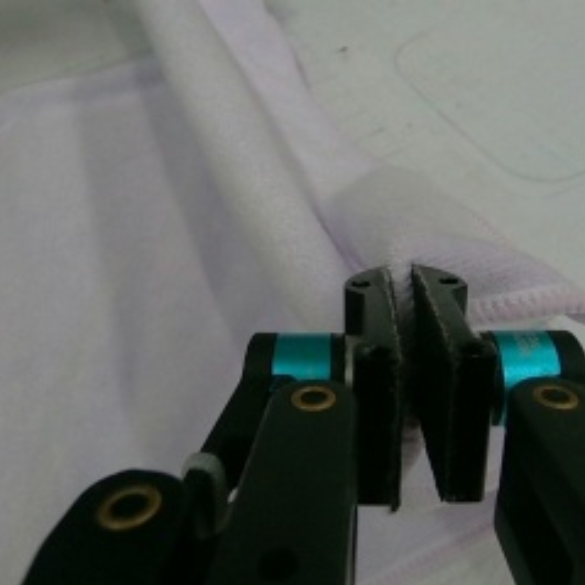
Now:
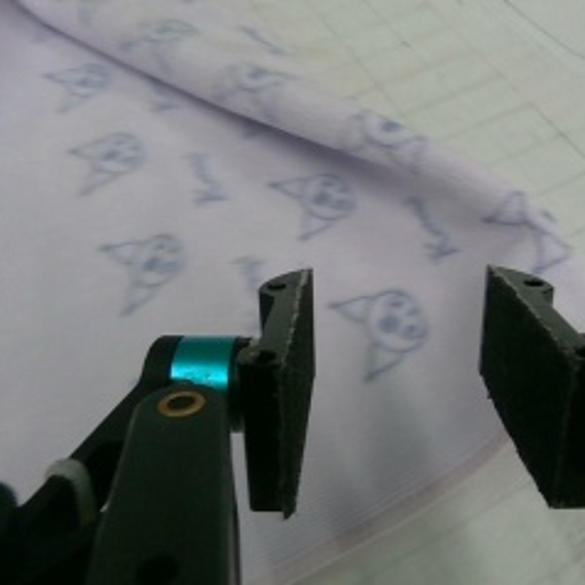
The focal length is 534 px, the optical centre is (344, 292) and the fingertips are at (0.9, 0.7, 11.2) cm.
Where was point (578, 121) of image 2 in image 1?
[511, 236]
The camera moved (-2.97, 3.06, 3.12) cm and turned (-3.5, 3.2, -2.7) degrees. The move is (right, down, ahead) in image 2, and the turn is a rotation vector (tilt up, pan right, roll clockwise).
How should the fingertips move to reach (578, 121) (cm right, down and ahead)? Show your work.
In image 1: (511, 236)
Lens distortion: small
Corrected for the turn = (511, 236) rotated by (3.5, -3.2, 2.7) degrees = (483, 211)
Shift in x = 483 − 578 = -95 px
Pixels from centre = 483 − 344 = 139 px
Depth = (focal length × move right − pixels from centre × move ahead) ÷ shift = (534 × (-2.97) − 139 × 3.12) ÷ (-95) = (-1585.98 − 433.68) ÷ (-95) = -2019.66 ÷ (-95) = 21.3 cm
Right of the camera = (x − centre x) × depth ÷ focal length = (578 − 344) × 21.3 ÷ 534 = 9.3 cm
Down from the camera = (y − centre y) × depth ÷ focal length = (121 − 292) × 21.3 ÷ 534 = -6.8 cm
From the fingertips = (right, down, depth) − fingertips = (9.3, -6.8, 21.3) − (0.9, 0.7, 11.2) = (8.4, -7.5, 10.1) cm
Between the fingers? no
